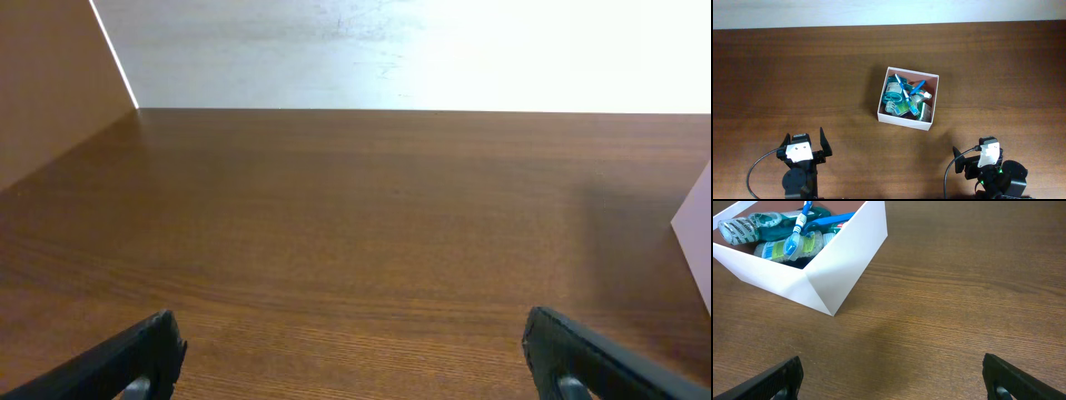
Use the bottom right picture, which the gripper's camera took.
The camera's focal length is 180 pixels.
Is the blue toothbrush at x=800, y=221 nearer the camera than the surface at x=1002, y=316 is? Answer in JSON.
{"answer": false}
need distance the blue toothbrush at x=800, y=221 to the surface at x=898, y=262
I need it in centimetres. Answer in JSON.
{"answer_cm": 16.7}
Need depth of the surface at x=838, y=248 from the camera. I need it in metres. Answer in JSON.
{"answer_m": 0.213}
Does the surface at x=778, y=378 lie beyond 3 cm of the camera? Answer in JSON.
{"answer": true}
